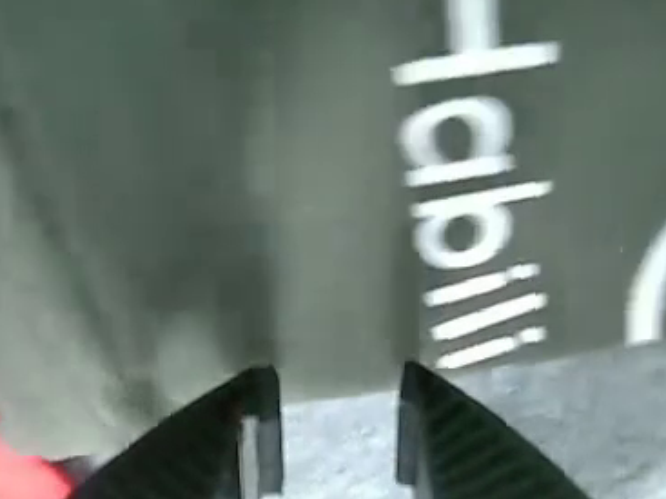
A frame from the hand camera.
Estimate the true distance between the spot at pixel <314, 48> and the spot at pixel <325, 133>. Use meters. Estimated: 0.014 meters.
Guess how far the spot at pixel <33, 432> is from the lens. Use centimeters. 15.4 centimeters or so.
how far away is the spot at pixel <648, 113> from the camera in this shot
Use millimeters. Roughly 137 millimeters from the viewpoint.
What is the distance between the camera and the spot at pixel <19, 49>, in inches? Close to 4.2 inches.
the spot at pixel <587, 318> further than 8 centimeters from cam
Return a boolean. true
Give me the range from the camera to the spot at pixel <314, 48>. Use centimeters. I'd say 11.7 centimeters.
